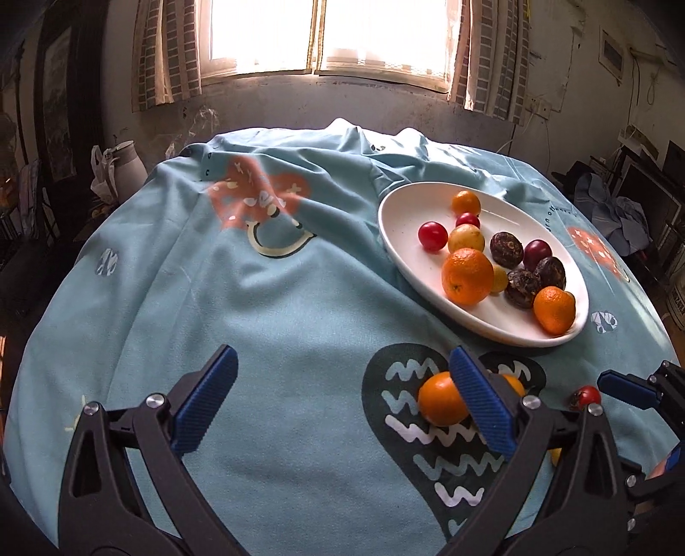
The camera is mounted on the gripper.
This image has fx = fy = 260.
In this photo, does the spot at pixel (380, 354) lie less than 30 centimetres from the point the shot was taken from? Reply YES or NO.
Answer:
YES
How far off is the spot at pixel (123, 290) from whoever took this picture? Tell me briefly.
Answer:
About 17.2 centimetres from the camera.
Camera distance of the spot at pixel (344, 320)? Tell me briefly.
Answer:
Around 19.3 centimetres.
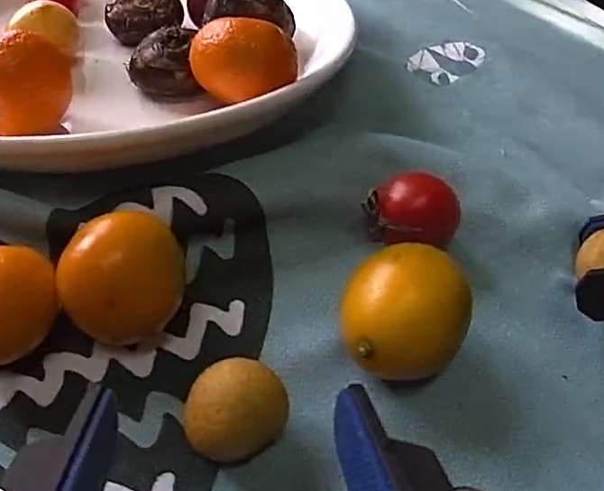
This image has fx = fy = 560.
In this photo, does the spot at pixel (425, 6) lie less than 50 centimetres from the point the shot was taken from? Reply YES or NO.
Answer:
YES
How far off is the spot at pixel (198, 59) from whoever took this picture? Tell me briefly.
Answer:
About 20.6 centimetres from the camera.
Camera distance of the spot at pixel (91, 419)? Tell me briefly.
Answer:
Around 9.4 centimetres.
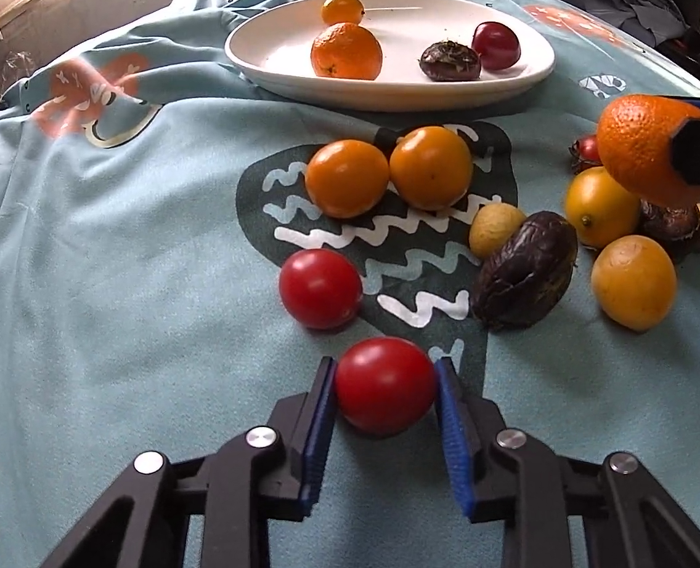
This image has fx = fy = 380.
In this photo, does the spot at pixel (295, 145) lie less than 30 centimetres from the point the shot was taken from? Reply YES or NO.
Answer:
YES
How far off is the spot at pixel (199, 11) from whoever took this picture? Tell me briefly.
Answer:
About 30.4 centimetres from the camera.
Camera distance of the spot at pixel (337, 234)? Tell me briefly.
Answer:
Around 16.4 centimetres.
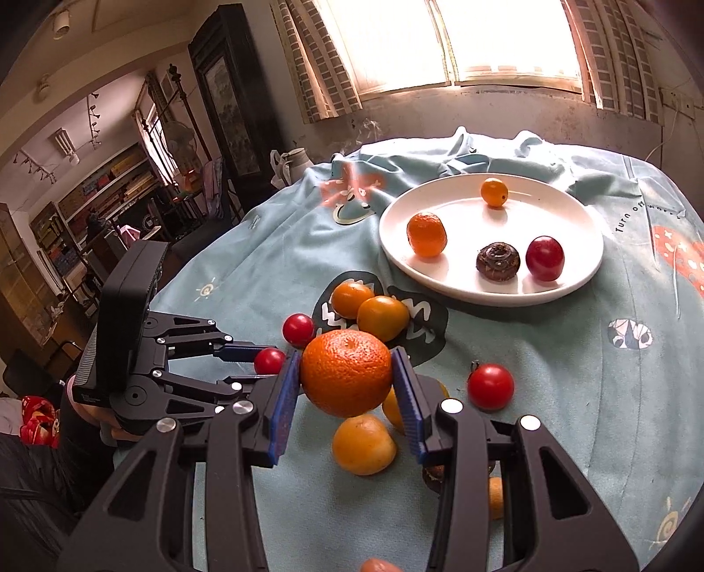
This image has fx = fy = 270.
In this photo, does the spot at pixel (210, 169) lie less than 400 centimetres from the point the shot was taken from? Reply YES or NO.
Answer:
YES
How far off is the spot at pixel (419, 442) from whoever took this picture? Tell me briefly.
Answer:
About 6.8 centimetres from the camera.
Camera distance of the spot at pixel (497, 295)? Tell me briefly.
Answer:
Around 17.3 centimetres.
